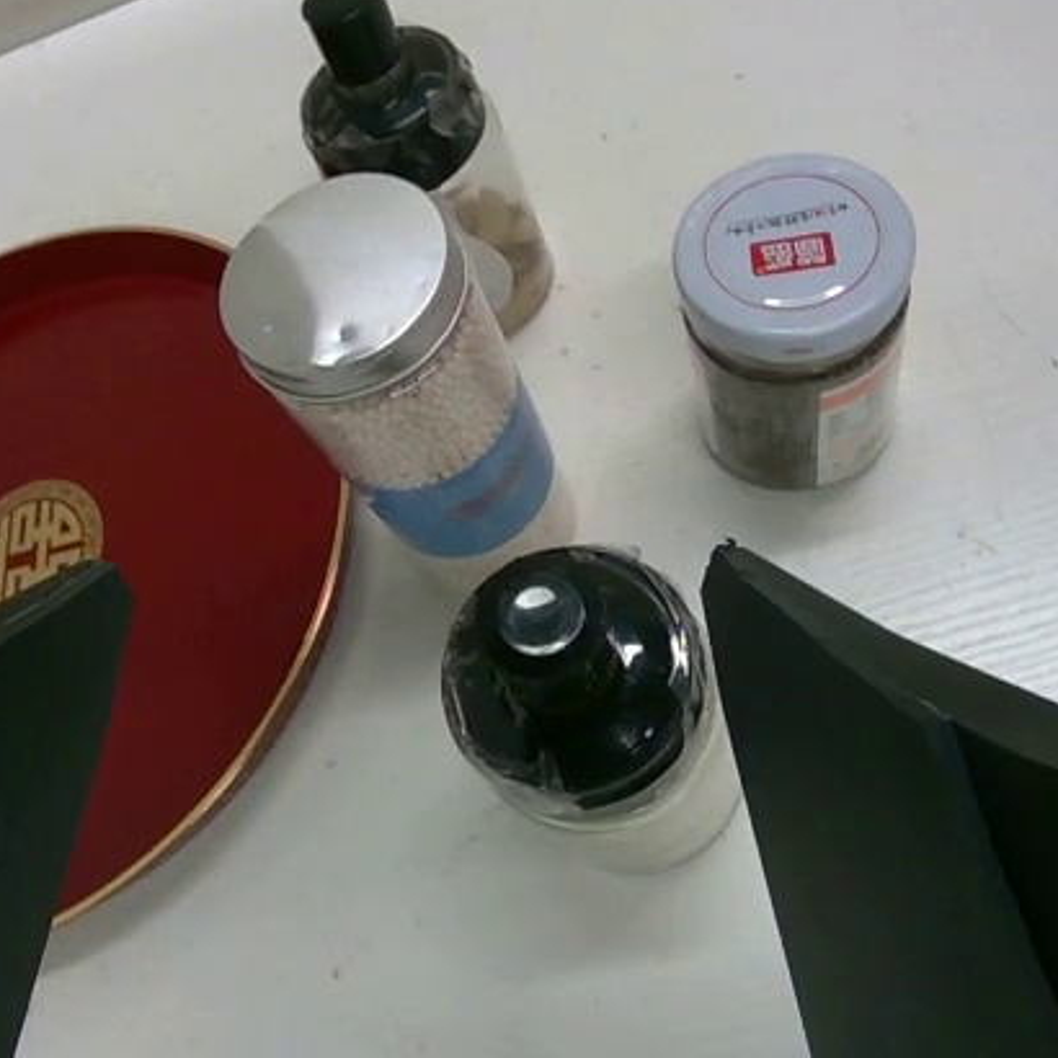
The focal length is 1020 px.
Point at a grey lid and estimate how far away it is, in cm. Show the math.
Position in the image: (347, 282)
Edges: (235, 342), (452, 233)
Span in the image = sqrt((452 - 235)^2 + (342 - 233)^2) = 243 px
Physical span ≈ 5.5 cm
Distance = focal length * physical span / span in the image = 1020 * 5.5 / 243 = 23.1 cm
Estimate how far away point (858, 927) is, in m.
0.094
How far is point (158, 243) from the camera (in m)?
0.447
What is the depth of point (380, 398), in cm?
23.5
